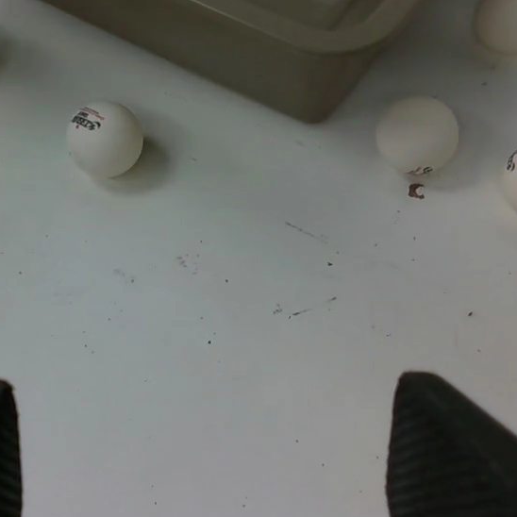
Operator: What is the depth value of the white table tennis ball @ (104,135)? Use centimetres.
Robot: about 42.9 cm
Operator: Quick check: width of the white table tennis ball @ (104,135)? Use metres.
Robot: about 0.038 m
